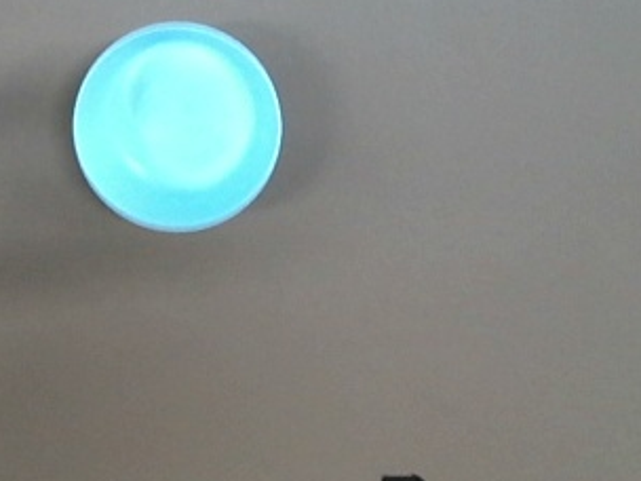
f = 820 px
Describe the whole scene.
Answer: A plain grey-brown surface fills the view, with a round, light blue bowl at the upper left casting soft shadows. The rest of the surface is empty, apart from a small dark shape at the bottom edge.
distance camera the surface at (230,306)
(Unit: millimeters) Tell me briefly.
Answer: Roughly 545mm from the viewpoint.
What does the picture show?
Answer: A light blue round bowl sits on a plain grey surface, seen from above.
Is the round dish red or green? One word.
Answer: Blue
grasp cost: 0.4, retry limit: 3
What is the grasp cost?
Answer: The grasp cost is 0.4.
